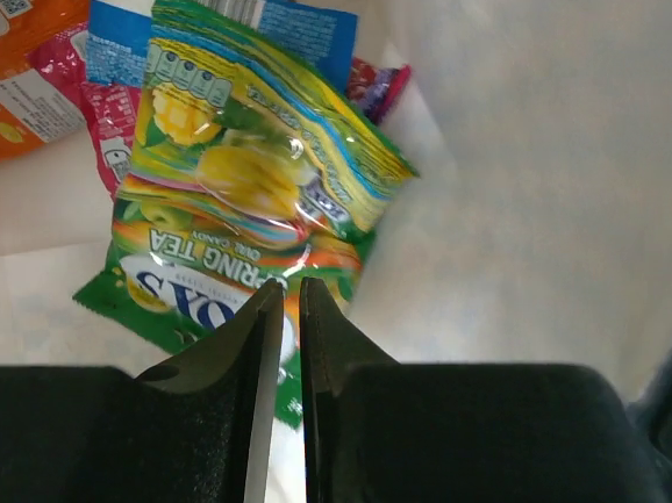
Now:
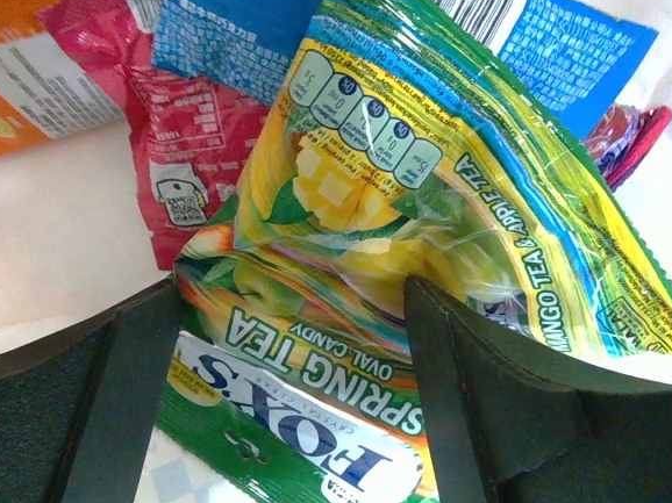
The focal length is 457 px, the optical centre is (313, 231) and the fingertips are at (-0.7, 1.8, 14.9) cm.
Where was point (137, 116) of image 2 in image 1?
[88, 112]
